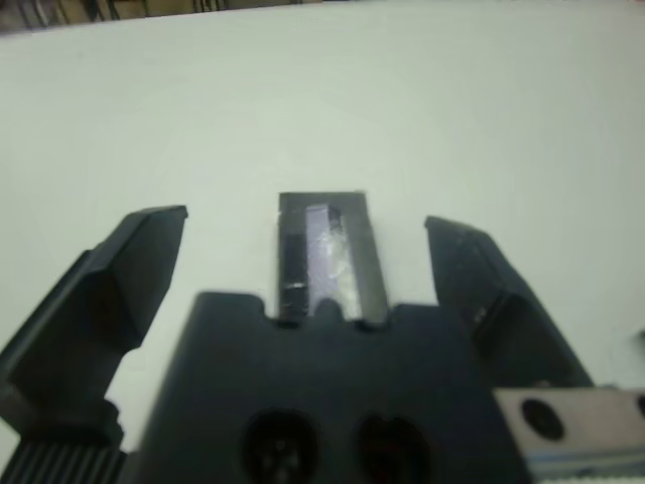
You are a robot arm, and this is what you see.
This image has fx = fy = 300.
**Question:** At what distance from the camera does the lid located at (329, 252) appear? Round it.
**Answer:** 16 centimeters

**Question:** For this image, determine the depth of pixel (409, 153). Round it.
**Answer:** 25 centimeters

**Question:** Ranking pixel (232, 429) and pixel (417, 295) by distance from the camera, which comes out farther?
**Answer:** Pixel (417, 295)

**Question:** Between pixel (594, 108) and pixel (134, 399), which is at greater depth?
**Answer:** Pixel (594, 108)

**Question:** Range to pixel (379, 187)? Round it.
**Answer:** 22 centimeters

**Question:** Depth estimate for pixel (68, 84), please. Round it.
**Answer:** 29 centimeters

